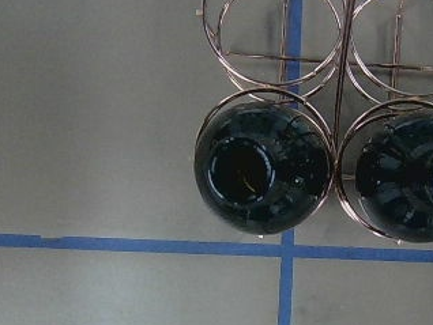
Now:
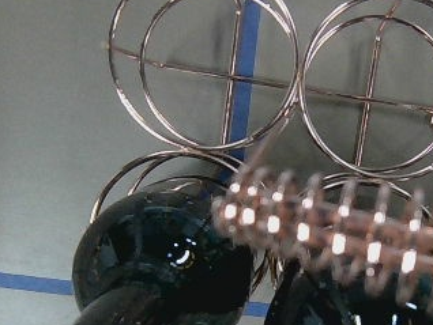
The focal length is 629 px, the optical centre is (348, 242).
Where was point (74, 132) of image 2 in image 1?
[158, 115]
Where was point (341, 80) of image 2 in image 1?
[371, 55]
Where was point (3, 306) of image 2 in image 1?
[105, 267]
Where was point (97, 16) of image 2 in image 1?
[173, 21]
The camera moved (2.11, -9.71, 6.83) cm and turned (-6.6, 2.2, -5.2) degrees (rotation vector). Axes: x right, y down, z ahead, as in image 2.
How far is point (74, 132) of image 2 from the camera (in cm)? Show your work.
Match in image 1: (158, 115)
Lens distortion: small
Corrected for the turn = (158, 115) rotated by (6.6, -2.2, 5.2) degrees = (141, 17)
Shift in y = 17 - 132 = -115 px
Pixels from centre = 17 - 242 = -225 px
Depth = (focal length * move down - pixels from centre * move ahead) / shift = (629 * (-9.71) - (-225) * 6.83) / (-115) = (-6107.59 - (-1536.75)) / (-115) = -4570.84 / (-115) = 39.7 cm
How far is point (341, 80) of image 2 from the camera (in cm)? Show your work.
Match in image 1: (371, 55)
Lens distortion: small
Corrected for the turn = (371, 55) rotated by (6.6, -2.2, 5.2) degrees = (368, -25)
Shift in y = -25 - 80 = -105 px
Pixels from centre = -25 - 242 = -267 px
Depth = (focal length * move down - pixels from centre * move ahead) / shift = (629 * (-9.71) - (-267) * 6.83) / (-105) = (-6107.59 - (-1823.61)) / (-105) = -4283.98 / (-105) = 40.8 cm
